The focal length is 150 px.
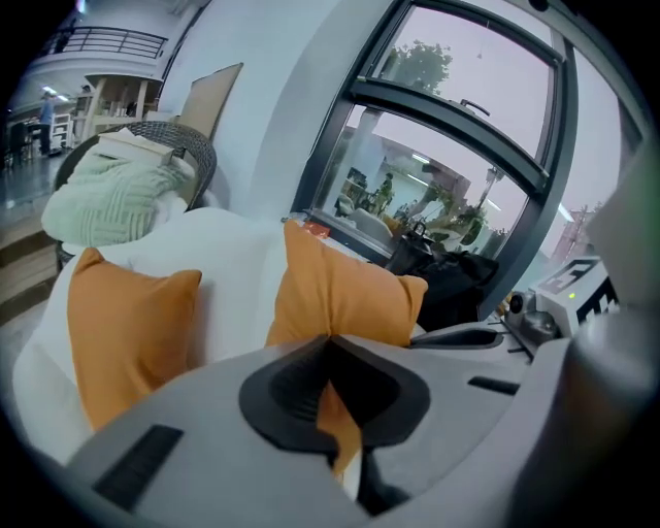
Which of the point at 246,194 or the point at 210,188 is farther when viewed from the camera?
the point at 210,188

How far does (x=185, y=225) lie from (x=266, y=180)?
0.345 m

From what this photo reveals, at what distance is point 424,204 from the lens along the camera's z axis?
68.0 cm

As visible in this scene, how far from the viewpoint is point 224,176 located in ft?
1.594

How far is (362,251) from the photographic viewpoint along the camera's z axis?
0.650m

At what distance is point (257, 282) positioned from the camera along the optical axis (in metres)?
0.234

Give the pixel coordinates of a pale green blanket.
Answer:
[109,201]

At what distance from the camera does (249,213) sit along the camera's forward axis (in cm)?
48.5

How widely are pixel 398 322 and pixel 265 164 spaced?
535mm

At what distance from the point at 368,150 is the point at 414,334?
2.695 ft

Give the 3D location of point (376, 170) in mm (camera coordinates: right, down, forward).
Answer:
(247, -459, 707)

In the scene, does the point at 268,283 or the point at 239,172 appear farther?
the point at 239,172

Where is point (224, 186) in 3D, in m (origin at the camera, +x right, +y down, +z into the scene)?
(-0.397, -0.286, 0.497)

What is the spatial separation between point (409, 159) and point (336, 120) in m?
0.379

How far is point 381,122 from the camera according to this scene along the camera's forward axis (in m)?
0.566

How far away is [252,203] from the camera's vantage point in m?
0.472

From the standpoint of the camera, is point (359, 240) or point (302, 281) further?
point (359, 240)

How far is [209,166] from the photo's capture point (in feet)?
1.153
